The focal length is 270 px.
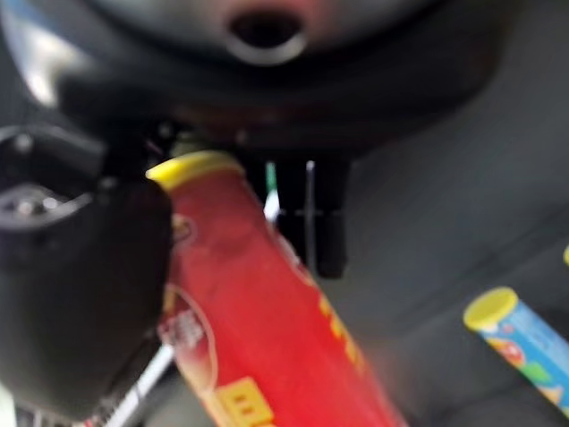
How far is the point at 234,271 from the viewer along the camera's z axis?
7.8 centimetres

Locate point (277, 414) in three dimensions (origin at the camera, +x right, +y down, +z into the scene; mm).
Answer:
(-2, 57, 75)

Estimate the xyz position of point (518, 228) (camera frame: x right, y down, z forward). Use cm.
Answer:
(34.5, 2.3, 39.9)

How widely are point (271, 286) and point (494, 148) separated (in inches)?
18.13

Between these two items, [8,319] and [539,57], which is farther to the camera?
[539,57]

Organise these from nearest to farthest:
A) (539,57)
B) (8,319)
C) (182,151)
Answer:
(8,319) < (182,151) < (539,57)

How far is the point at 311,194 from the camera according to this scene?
113 millimetres

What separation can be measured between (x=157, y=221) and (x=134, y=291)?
0.057 ft

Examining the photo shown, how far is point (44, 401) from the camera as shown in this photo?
60 mm

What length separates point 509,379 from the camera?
439 mm

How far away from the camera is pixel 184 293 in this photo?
0.07 metres

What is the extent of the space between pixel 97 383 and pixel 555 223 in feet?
1.72

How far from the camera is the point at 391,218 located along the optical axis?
50.2cm

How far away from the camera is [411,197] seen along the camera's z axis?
0.47m

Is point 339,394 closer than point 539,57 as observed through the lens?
Yes

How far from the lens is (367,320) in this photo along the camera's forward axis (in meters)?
0.57

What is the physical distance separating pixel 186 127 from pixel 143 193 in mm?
18
